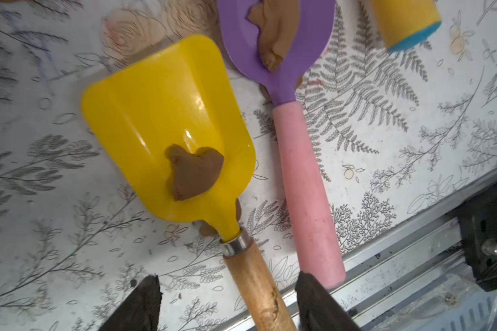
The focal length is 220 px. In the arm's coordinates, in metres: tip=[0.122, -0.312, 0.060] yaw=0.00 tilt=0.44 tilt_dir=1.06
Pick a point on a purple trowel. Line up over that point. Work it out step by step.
Purple trowel: pixel (320, 258)
Going straight down, the gripper lands at: (209, 237)
Offset right in the picture: about 0.059 m
Offset up in the picture: about -0.004 m
Picture right, in the arm's axes = (cos(yaw), sin(yaw)) = (cos(0.00), sin(0.00)) = (1.000, 0.000)
Picture up, in the arm's axes = (-sin(yaw), cos(yaw)) = (0.000, 1.000)
Move = offset right * picture right + offset up * picture up = 0.059 * (1.000, 0.000) + (-0.004) * (0.000, 1.000) = (0.059, -0.004) m
Goal = tip + move = (0.122, -0.312) + (0.059, -0.004) = (0.181, -0.316) m
Length of the move = sqrt(0.059^2 + (-0.004)^2) = 0.059 m
Lined up before moving (within 0.02 m)? 0.059 >= 0.02, so no
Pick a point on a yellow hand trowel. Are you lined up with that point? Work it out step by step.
Yellow hand trowel: pixel (164, 102)
Going straight down, the gripper lands at: (209, 237)
Offset right in the picture: about -0.025 m
Offset up in the picture: about 0.078 m
Picture right, in the arm's axes = (cos(yaw), sin(yaw)) = (cos(0.00), sin(0.00)) = (1.000, 0.000)
Picture up, in the arm's axes = (-sin(yaw), cos(yaw)) = (0.000, 1.000)
Move = offset right * picture right + offset up * picture up = -0.025 * (1.000, 0.000) + 0.078 * (0.000, 1.000) = (-0.025, 0.078) m
Goal = tip + move = (0.122, -0.312) + (-0.025, 0.078) = (0.097, -0.234) m
Length of the move = sqrt((-0.025)^2 + 0.078^2) = 0.082 m
Lined up (within 0.02 m)? 0.082 >= 0.02, so no
